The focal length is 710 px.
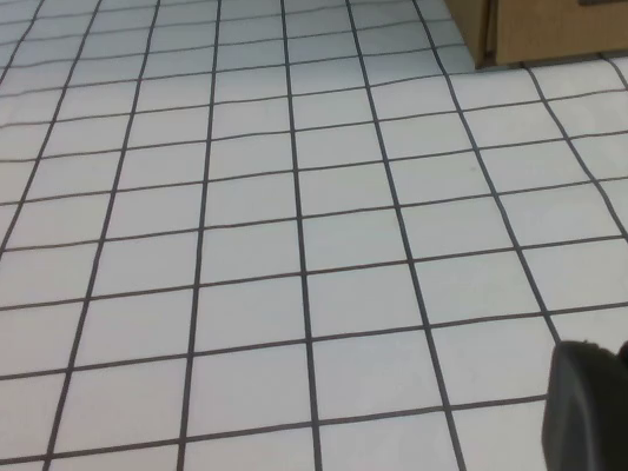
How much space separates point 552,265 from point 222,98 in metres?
0.23

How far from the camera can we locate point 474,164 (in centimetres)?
36.1

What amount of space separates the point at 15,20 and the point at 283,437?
432 mm

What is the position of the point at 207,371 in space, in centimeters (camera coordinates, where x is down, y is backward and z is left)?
(5.3, -27.7, 4.1)

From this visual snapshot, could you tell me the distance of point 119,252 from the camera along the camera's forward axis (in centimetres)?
33.5

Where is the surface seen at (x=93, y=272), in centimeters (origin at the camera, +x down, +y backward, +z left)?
(1.7, -32.6, 9.9)

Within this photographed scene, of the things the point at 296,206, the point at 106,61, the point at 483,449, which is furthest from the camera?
the point at 106,61

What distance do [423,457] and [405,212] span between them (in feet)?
0.43

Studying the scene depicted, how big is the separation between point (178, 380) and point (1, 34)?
1.208 ft

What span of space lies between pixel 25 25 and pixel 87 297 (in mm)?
311

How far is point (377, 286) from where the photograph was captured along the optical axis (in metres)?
0.30

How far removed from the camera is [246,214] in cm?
34.7

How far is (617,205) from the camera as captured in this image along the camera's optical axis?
1.075 ft

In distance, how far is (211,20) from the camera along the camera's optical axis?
517 millimetres

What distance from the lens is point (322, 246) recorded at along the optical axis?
32.5 centimetres

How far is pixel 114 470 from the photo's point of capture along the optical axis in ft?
0.81

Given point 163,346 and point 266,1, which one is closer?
point 163,346

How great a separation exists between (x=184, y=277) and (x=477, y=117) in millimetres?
186

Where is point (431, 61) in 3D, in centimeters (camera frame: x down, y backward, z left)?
(-10.8, -44.3, -7.3)

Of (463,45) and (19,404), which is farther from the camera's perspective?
(463,45)

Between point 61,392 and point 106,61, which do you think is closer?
point 61,392

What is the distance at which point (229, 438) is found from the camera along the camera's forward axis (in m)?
0.25

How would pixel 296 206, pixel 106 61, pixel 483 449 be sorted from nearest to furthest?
pixel 483 449, pixel 296 206, pixel 106 61
